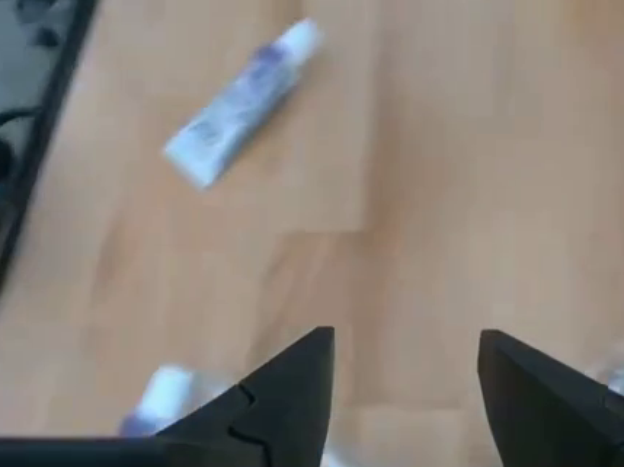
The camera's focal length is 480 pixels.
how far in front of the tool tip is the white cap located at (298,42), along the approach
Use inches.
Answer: about 7.0 in
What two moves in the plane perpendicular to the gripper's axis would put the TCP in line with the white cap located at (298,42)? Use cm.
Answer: 4.9 cm to the left, 7.8 cm up
